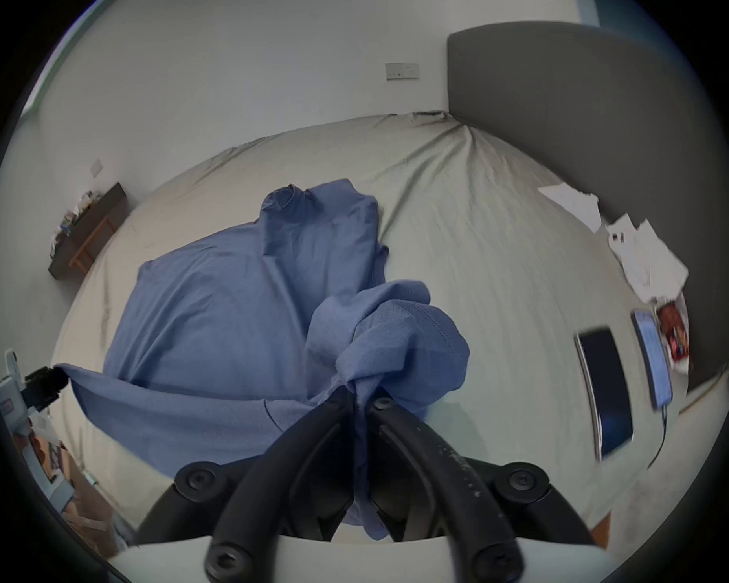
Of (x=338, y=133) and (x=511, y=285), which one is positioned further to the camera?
(x=338, y=133)

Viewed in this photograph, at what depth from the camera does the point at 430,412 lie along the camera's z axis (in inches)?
6.85

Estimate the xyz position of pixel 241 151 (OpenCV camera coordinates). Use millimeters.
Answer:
(-605, -688, 845)

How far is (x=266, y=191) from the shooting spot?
0.476 metres

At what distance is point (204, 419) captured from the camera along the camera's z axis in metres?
0.169

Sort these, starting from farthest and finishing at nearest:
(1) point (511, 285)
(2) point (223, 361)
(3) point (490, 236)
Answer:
(3) point (490, 236)
(1) point (511, 285)
(2) point (223, 361)

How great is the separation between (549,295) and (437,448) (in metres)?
0.277

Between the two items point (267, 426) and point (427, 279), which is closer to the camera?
point (267, 426)

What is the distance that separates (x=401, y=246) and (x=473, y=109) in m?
0.947

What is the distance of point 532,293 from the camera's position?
0.230 m

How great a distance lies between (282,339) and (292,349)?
0.018 metres

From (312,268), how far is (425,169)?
351 millimetres

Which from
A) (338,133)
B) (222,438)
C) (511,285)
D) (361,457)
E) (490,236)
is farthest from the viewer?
(338,133)

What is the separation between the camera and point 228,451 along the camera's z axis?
0.154 m

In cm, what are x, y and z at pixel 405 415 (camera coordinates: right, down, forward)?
(1.6, 4.7, 7.5)

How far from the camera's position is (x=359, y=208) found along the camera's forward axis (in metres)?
0.318

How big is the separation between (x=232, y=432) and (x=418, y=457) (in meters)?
0.204

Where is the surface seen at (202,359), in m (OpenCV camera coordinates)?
(-0.200, 0.084, 0.221)

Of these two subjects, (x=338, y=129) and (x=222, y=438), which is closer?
(x=222, y=438)

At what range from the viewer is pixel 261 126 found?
2.978ft

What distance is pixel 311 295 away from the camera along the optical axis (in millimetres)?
261

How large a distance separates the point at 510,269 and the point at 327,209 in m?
0.287

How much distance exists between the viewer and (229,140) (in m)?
0.921
